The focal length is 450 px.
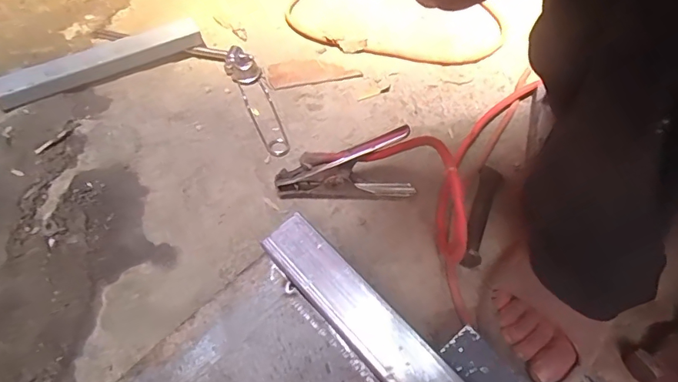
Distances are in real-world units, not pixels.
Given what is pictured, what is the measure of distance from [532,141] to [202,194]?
0.42 meters

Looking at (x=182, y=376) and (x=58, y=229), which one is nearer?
(x=182, y=376)

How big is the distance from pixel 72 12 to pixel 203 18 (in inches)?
8.04

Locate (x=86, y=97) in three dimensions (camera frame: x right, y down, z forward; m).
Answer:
(-0.339, -0.125, 0.621)

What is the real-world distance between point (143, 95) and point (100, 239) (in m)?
0.23

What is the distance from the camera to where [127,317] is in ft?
1.50

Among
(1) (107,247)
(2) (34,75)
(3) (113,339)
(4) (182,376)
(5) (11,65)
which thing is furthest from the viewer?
(5) (11,65)

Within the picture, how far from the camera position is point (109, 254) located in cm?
49.5

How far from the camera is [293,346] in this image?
400mm

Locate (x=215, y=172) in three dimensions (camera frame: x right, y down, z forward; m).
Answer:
(-0.152, -0.023, 0.566)

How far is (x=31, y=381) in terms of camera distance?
1.379ft

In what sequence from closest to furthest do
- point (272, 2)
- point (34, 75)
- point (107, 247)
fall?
1. point (107, 247)
2. point (34, 75)
3. point (272, 2)

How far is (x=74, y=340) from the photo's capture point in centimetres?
44.1

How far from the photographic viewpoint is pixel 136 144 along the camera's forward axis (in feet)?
1.92

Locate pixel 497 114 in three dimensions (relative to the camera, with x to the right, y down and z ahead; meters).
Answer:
(0.219, -0.106, 0.617)

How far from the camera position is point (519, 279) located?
17.80 inches

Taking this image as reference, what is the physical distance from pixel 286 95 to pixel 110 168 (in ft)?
0.81

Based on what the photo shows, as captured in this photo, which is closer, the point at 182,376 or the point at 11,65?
the point at 182,376

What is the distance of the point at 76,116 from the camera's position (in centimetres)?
60.2

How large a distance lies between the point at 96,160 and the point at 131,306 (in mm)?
203

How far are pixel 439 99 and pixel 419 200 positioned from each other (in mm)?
181

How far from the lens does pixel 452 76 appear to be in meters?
0.67

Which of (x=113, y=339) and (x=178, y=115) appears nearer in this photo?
(x=113, y=339)
